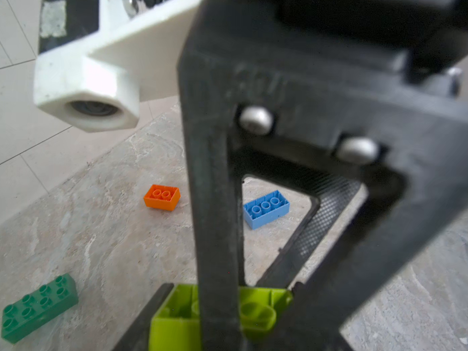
(1) To push the orange lego brick at pixel (162, 196) away from the green brick at pixel (41, 305), should I put my hand on the left or right side of the orange lego brick at pixel (162, 196), as seen from the camera?
Solution: left
(2) If a robot misplaced the orange lego brick at pixel (162, 196) onto the green brick at pixel (41, 305)'s location, which direction in the image fixes it, right or left?
Solution: right
